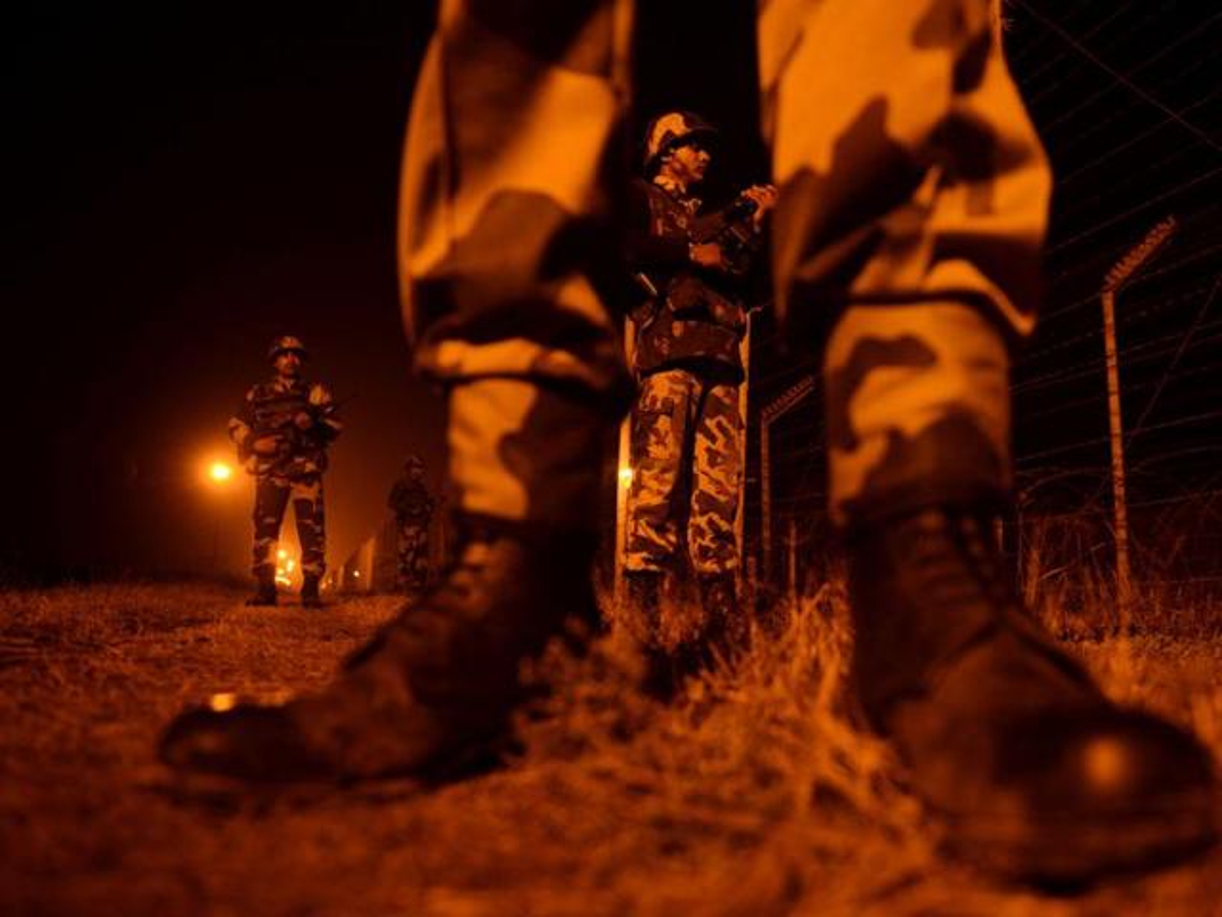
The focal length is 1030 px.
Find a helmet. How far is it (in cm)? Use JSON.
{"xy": [673, 136], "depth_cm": 380.3}
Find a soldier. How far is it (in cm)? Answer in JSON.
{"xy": [686, 379], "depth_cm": 350.8}
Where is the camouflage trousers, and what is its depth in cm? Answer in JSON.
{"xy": [684, 472], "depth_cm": 348.1}
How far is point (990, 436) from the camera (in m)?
1.419
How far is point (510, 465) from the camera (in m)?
1.513
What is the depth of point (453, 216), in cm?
157.2
